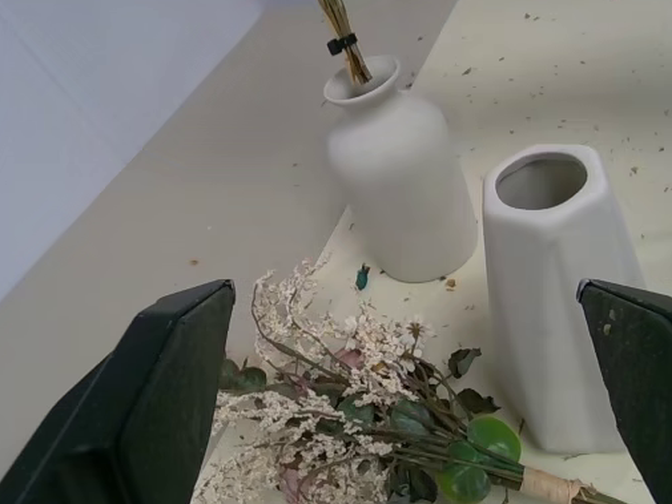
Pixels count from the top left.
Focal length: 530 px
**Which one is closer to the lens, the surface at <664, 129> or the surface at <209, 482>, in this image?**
surface at <209, 482>

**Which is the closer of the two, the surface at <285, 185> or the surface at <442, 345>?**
surface at <442, 345>

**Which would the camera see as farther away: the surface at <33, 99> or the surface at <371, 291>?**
surface at <33, 99>

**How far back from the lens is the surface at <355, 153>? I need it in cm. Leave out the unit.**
29.6

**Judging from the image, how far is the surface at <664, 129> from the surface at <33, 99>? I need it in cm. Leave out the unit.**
65.3

